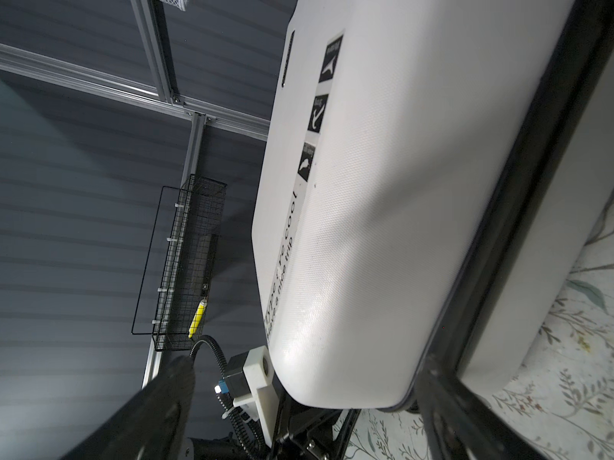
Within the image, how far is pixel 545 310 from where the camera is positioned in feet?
0.624

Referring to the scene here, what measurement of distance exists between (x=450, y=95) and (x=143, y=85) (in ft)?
2.779

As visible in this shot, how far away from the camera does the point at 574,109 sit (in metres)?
0.130

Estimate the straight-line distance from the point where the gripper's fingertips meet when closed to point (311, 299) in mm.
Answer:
58

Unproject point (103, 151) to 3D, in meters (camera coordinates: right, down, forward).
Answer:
(-0.545, -0.197, 0.683)

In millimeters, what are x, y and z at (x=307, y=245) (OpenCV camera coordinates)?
(0, 8, 151)

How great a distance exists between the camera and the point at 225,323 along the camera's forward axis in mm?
736

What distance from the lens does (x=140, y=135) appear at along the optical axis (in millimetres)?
718

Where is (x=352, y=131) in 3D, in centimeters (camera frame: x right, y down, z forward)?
(2.2, -4.6, 12.7)

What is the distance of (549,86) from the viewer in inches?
4.86

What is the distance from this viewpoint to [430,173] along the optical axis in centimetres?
12.8

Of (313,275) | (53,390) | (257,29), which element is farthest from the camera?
(53,390)

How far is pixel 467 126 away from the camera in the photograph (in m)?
0.123

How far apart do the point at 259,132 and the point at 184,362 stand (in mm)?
818

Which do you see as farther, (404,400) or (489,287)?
(404,400)

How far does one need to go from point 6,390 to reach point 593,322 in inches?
38.67

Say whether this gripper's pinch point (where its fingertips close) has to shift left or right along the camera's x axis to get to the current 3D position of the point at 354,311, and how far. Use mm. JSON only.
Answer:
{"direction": "right", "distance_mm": 29}

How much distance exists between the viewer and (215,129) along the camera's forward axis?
0.794 metres

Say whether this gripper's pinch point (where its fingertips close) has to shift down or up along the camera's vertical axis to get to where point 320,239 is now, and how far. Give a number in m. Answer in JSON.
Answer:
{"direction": "up", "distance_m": 0.044}

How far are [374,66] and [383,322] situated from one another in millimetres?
128

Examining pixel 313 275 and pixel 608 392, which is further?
pixel 608 392

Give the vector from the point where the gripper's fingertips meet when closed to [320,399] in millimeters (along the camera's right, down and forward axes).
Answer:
(10, 52, 70)

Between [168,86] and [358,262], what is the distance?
0.772 m

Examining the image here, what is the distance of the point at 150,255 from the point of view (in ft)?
2.259

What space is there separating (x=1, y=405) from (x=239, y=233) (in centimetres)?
61.6

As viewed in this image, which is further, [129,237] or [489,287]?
[129,237]

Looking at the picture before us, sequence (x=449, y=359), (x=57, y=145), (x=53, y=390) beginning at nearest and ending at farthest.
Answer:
1. (x=449, y=359)
2. (x=53, y=390)
3. (x=57, y=145)
